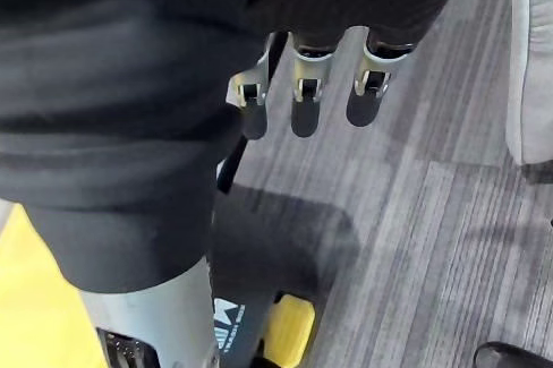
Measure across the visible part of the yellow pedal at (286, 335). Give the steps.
Real size ~ 12.1 cm
Edges: (277, 365), (298, 299)
Size in pixels = sqrt((298 - 277)**2 + (365 - 299)**2) = 69 px
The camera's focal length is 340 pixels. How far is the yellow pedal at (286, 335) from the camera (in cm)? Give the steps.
Distance from the camera = focal length * real size / size in pixels = 340 * 12.1 / 69 = 59.6 cm
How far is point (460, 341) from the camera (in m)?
0.534
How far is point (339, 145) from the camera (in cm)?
76.2
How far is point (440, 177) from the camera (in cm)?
62.5
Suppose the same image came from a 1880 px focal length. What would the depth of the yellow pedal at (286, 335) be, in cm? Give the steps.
Distance from the camera = focal length * real size / size in pixels = 1880 * 12.1 / 69 = 329.7 cm
